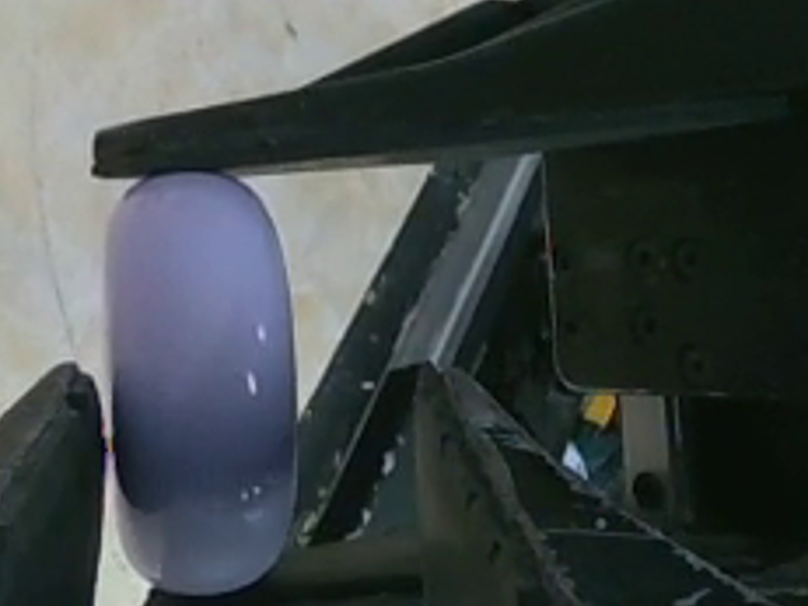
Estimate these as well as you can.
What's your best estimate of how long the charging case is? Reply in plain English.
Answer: Looks like 4.6 centimetres.
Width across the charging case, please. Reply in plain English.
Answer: It's about 2.0 centimetres across.
